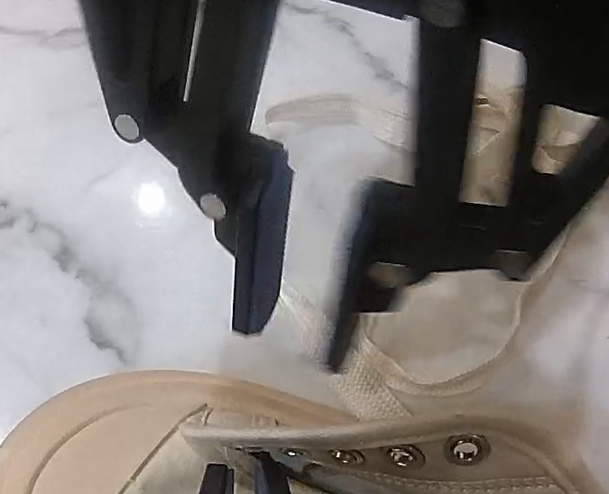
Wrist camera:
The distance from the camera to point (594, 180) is 0.110 m.
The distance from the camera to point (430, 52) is 0.109 m.
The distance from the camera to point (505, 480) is 0.139 m.
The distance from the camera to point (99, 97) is 0.361 m.
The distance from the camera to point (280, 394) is 0.198 m.
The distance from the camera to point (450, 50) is 0.108 m.
